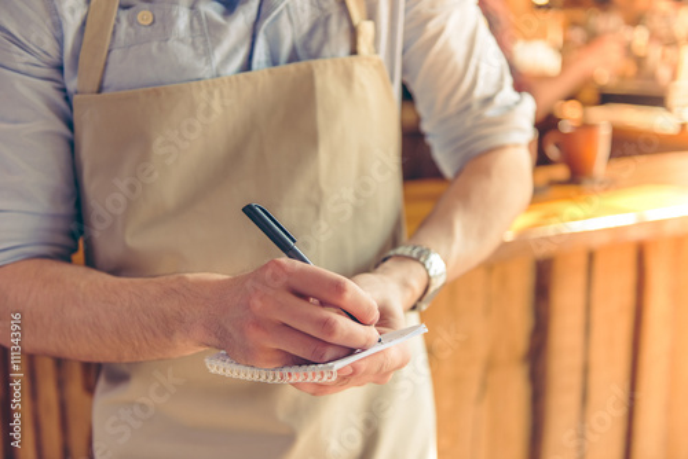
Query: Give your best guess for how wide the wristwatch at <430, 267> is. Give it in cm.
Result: 5.0 centimetres.
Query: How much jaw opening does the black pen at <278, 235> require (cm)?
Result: 1.3 centimetres.
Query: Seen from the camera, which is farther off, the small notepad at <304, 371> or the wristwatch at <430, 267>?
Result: The wristwatch.
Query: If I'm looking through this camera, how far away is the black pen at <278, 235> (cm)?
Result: 77.5 centimetres.
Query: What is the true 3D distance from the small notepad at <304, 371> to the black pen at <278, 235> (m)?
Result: 0.107 metres.
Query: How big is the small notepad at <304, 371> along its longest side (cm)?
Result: 15.7 centimetres.
